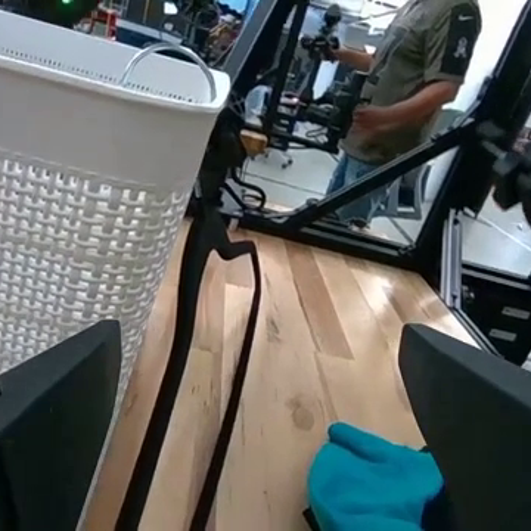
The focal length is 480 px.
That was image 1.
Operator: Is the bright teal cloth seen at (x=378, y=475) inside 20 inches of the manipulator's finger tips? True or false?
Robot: True.
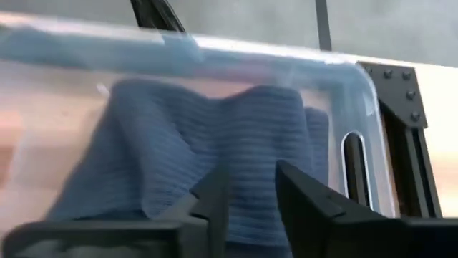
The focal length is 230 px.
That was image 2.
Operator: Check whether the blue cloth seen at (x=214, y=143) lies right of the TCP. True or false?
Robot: False.
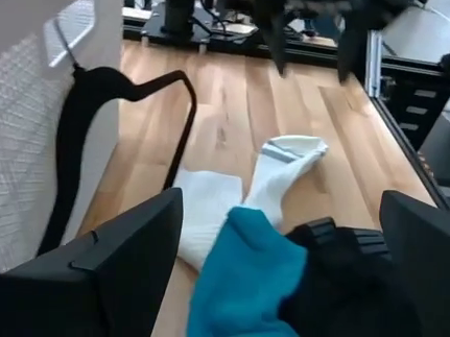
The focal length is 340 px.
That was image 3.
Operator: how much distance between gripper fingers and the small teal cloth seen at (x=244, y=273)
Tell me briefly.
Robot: approx 7 inches
